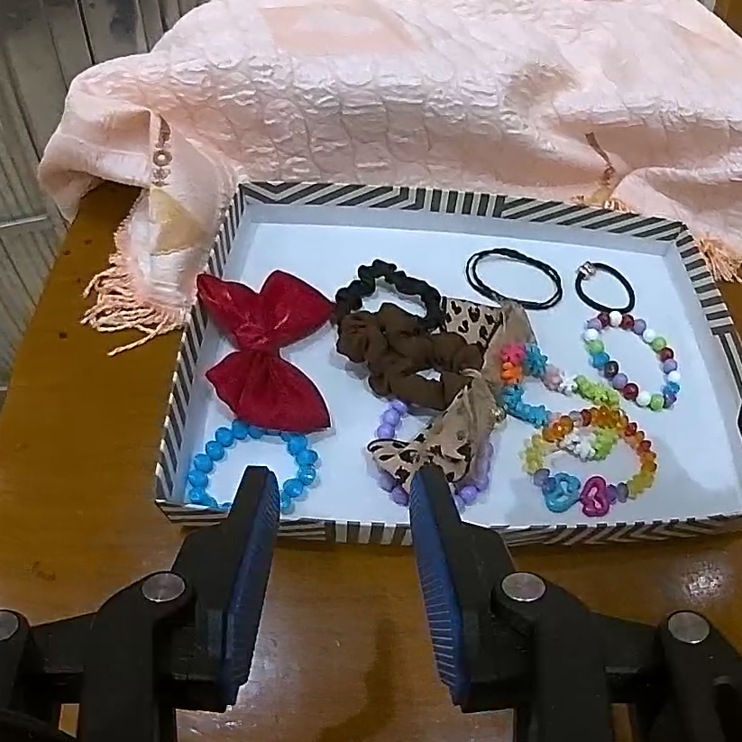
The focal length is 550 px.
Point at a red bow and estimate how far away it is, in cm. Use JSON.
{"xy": [263, 388], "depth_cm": 28.2}
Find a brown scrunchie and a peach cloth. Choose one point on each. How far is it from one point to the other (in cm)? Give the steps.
Brown scrunchie: at (389, 339), depth ≈ 29.9 cm
Peach cloth: at (418, 50), depth ≈ 35.5 cm
Difference in the image plane ≈ 20.8 cm
Depth difference = 35.5 − 29.9 = 5.6 cm
Straight-line distance = √(difference in the image plane² + depth difference²) = √(20.8² + 5.6²) = 21.5 cm
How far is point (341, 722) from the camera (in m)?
0.20
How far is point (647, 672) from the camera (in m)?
0.06
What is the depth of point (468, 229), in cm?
38.1
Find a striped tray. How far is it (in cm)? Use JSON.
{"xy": [308, 229], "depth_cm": 38.4}
